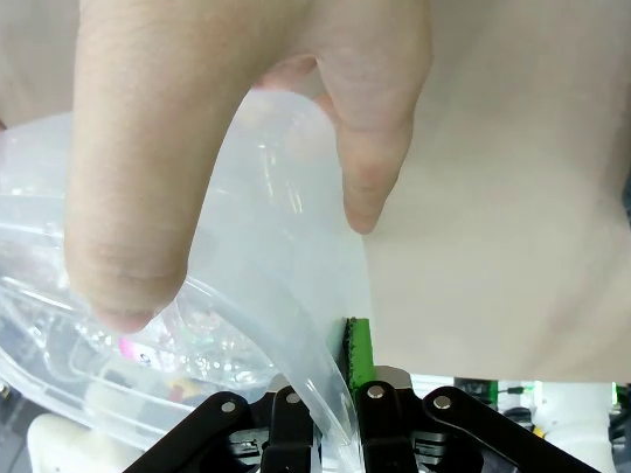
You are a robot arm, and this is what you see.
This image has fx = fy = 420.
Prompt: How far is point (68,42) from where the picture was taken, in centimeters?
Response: 30.9 centimeters.

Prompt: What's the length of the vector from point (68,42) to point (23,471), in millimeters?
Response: 4304 millimeters.

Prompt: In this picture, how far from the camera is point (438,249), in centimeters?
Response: 36.1 centimeters.

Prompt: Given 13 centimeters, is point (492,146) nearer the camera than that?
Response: No.

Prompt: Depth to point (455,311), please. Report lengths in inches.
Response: 16.0 inches.

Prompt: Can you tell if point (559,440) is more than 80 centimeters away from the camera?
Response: No.

